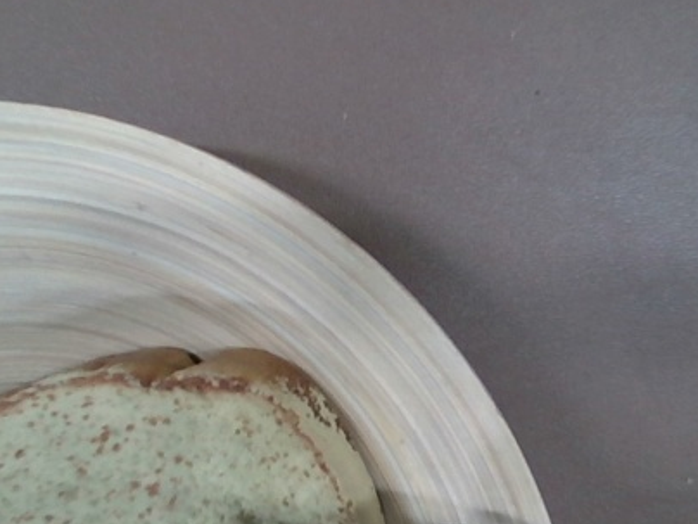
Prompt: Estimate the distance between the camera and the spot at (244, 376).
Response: 16.7 centimeters

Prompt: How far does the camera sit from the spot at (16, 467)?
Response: 17.2 centimeters

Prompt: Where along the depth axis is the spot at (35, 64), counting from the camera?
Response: 20.0 centimeters

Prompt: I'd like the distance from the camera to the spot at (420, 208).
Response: 19.3 centimeters

